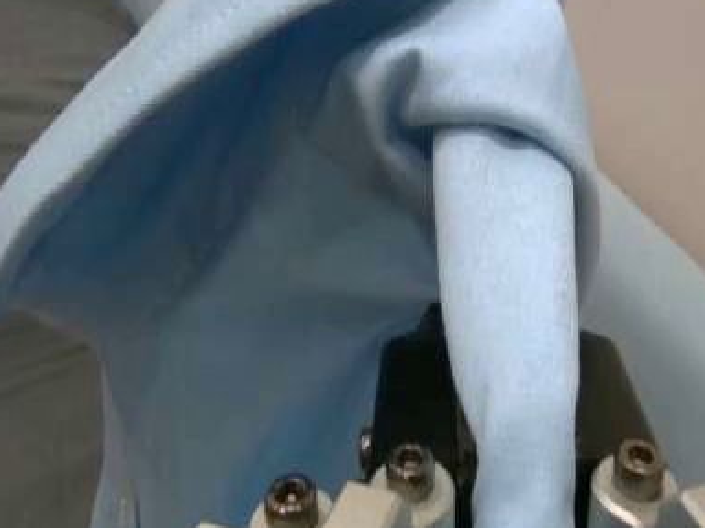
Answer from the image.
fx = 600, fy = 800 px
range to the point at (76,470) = 0.582 metres
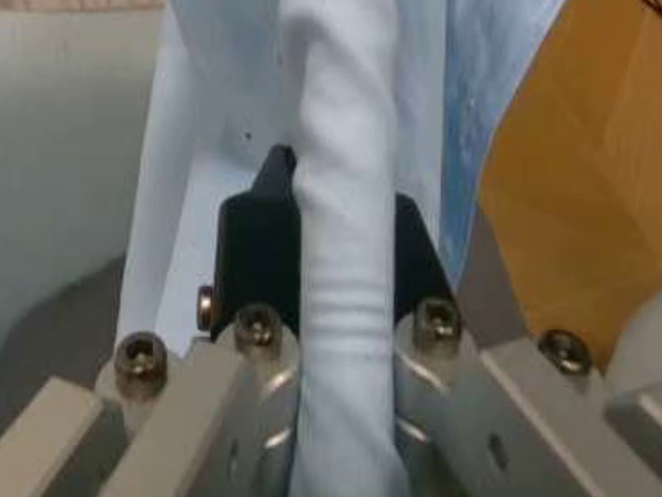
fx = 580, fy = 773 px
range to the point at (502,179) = 1.155 metres
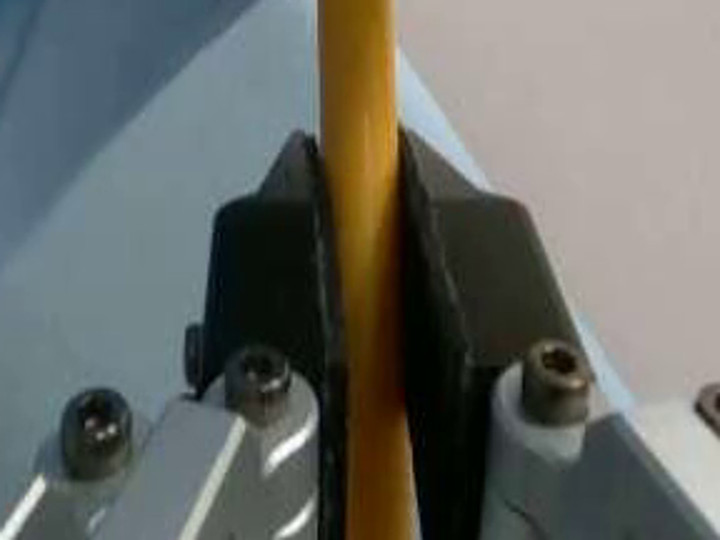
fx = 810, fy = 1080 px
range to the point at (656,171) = 0.645 metres
